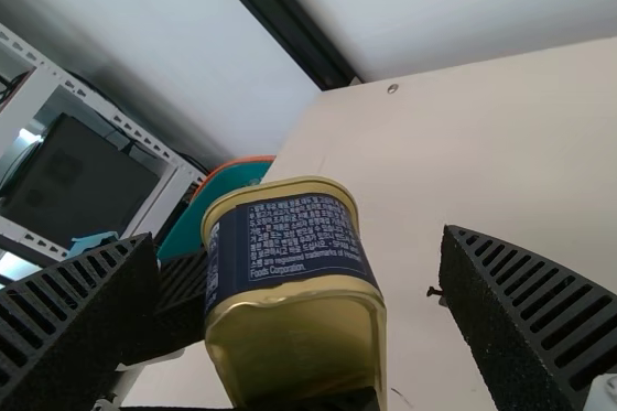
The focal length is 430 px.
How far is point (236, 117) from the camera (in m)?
0.988
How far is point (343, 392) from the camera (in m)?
0.135
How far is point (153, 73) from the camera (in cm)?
100.0
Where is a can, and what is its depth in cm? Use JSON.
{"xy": [296, 309], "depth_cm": 11.6}
